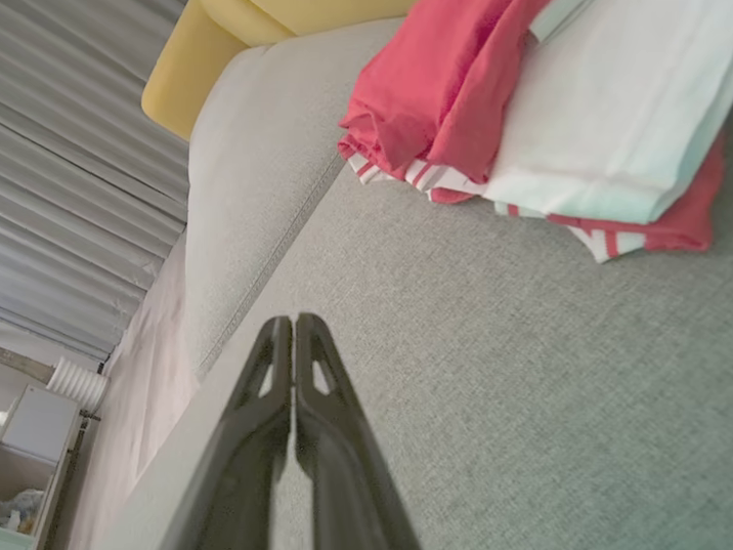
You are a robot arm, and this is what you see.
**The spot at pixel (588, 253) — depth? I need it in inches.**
7.1 inches.

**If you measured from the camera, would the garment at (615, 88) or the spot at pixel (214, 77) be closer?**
The garment at (615, 88).

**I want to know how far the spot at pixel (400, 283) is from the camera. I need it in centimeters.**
25.2 centimeters.

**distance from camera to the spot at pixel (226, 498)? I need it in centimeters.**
6.2 centimeters.

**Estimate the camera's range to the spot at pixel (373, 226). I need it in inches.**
12.0 inches.

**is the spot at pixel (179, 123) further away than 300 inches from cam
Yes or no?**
No.

